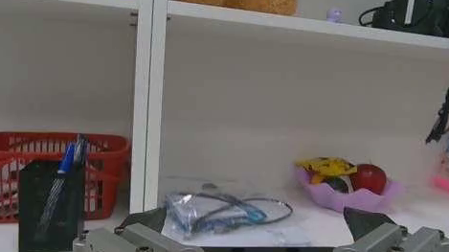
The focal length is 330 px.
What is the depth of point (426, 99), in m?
0.826
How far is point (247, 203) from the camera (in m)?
0.578
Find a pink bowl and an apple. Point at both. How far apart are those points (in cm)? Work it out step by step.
Pink bowl: pixel (324, 194), depth ≈ 63.9 cm
Apple: pixel (370, 177), depth ≈ 68.3 cm
Difference across the image ≈ 11.1 cm
Depth difference = 68.3 - 63.9 = 4.4 cm
Straight-line distance = sqrt(difference across the image^2 + depth difference^2) = sqrt(11.1^2 + 4.4^2) = 11.9 cm
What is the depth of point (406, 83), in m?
0.805
